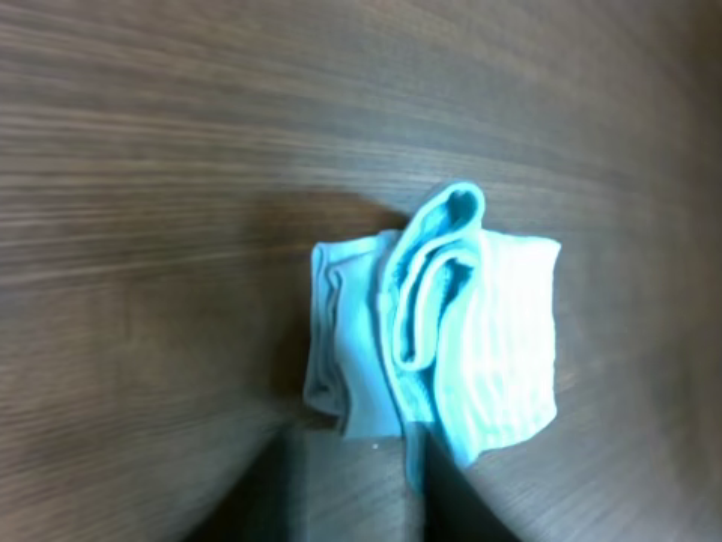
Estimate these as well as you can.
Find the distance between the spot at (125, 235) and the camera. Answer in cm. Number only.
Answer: 14.6
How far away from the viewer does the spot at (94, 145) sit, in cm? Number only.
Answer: 13.9
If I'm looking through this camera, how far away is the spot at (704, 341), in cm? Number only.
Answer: 60.4
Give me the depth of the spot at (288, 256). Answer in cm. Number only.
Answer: 18.5
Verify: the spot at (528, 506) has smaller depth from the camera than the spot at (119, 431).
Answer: Nope.
